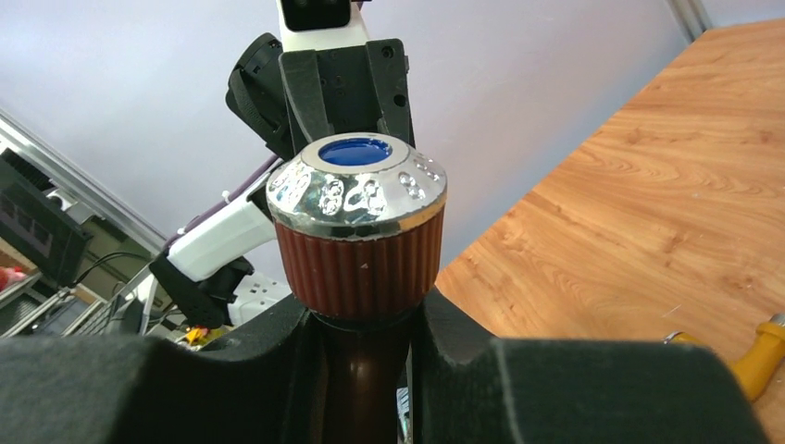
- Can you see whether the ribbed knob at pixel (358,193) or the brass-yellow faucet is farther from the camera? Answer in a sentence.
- Of the two, the ribbed knob at pixel (358,193) and the brass-yellow faucet, the farther is the brass-yellow faucet.
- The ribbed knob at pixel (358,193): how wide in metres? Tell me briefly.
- The ribbed knob at pixel (358,193) measures 0.033 m across.
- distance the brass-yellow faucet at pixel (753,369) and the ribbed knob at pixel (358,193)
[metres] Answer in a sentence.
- Measured point to point, the brass-yellow faucet at pixel (753,369) and the ribbed knob at pixel (358,193) are 0.407 m apart.
